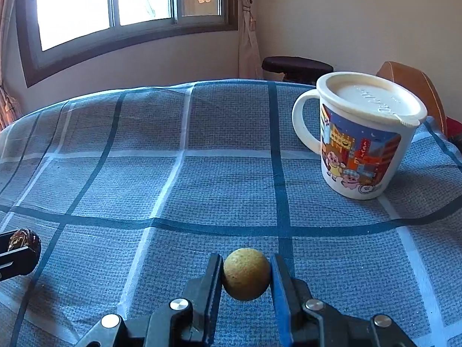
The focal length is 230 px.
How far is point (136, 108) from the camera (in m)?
0.261
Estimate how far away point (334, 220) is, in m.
0.182
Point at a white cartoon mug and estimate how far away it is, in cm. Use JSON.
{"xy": [371, 118], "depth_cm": 13.2}
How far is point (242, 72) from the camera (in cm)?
202.6
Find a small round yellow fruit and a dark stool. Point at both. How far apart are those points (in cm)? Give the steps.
Small round yellow fruit: pixel (246, 268), depth ≈ 10.4 cm
Dark stool: pixel (300, 70), depth ≈ 153.8 cm
Gap in the image plane ≈ 112.9 cm
Depth gap = 153.8 - 10.4 = 143.4 cm
Straight-line distance = √(gap in the image plane² + depth gap²) = √(112.9² + 143.4²) = 182.5 cm
